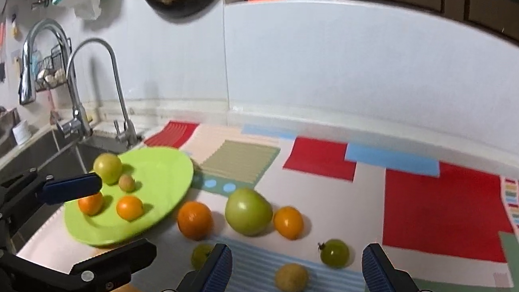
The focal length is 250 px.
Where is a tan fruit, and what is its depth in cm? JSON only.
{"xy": [292, 278], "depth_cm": 19.6}
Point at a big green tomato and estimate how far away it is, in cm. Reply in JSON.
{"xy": [248, 211], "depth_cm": 23.8}
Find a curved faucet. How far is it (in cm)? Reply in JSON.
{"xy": [117, 81], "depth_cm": 37.9}
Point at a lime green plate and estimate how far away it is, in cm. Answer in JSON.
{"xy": [162, 165], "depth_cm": 35.4}
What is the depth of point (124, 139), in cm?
43.6
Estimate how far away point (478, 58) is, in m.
0.269
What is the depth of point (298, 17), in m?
0.326
